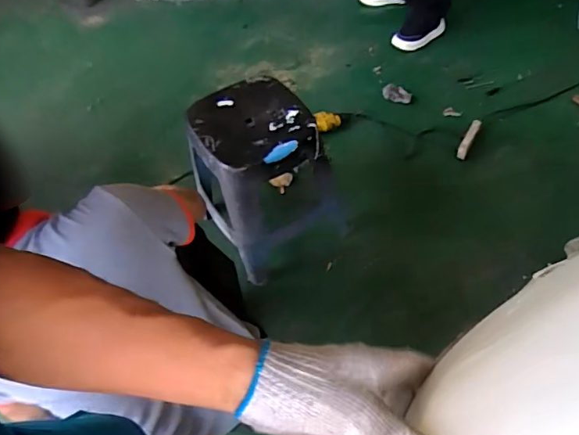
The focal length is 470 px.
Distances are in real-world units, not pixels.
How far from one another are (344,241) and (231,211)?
1.319ft

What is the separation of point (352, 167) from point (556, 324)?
148.8 centimetres

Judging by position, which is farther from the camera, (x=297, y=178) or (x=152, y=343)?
(x=297, y=178)

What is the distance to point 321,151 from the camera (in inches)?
52.26

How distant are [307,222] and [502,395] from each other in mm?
1223

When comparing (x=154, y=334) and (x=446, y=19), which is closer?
(x=154, y=334)

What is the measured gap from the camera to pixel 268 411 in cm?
30.2

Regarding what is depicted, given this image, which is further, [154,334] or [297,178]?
[297,178]

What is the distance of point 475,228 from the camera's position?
155.4 cm

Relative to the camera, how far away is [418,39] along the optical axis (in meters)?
2.163

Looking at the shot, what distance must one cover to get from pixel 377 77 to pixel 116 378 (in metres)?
1.943

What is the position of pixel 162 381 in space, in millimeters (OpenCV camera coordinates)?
(-86, 115, 339)

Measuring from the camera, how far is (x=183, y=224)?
92.4 cm

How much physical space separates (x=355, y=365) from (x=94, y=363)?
0.592ft

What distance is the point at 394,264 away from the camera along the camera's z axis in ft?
4.952

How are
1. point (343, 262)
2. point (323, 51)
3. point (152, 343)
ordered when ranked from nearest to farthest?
1. point (152, 343)
2. point (343, 262)
3. point (323, 51)

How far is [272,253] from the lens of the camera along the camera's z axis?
1.529 metres

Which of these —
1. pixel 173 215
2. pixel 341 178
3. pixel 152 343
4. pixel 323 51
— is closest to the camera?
pixel 152 343

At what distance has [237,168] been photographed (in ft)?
3.982

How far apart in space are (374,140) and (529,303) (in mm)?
1534

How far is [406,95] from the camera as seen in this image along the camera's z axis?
197.3cm

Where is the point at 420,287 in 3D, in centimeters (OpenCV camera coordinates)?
(42.7, 22.6, 146.1)

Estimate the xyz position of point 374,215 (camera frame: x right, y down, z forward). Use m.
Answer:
(0.313, -0.007, 1.673)
